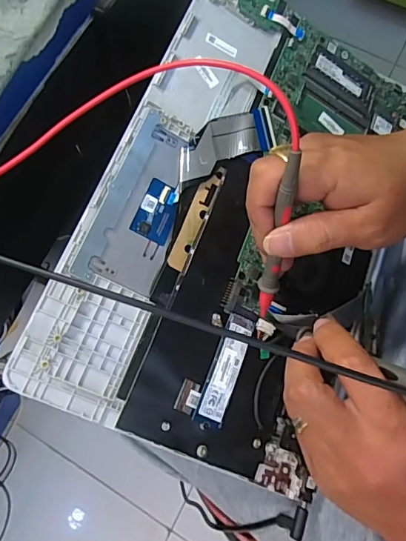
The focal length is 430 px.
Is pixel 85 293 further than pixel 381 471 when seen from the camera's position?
Yes

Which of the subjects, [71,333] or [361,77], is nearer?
[71,333]

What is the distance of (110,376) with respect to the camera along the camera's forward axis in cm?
29.1

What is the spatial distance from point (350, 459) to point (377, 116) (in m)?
0.28

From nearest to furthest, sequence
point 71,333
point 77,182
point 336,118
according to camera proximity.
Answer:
point 71,333
point 336,118
point 77,182

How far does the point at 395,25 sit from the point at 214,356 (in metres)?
1.20

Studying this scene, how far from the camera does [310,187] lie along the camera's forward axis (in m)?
0.25

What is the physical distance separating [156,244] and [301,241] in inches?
4.01

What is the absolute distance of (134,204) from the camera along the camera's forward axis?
0.974 feet

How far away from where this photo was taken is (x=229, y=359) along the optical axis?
1.048 feet

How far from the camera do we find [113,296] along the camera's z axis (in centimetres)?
19.9

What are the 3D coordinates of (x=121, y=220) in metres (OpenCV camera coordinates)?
(-0.056, -0.035, 0.293)

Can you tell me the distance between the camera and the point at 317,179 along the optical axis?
9.48 inches

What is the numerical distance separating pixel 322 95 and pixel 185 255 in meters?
0.18

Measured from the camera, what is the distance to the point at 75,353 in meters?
0.28

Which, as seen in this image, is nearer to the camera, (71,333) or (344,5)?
(71,333)

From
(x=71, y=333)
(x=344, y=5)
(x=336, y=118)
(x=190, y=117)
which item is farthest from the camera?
(x=344, y=5)

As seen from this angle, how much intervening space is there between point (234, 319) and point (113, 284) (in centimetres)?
9.1

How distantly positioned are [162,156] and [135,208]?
4.4cm

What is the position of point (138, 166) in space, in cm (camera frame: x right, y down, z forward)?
(-4.6, -7.4, 29.7)

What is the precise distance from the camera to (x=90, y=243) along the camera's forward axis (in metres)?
0.28

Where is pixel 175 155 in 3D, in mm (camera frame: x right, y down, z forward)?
(-20, -85, 308)

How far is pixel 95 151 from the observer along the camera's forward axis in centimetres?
42.5
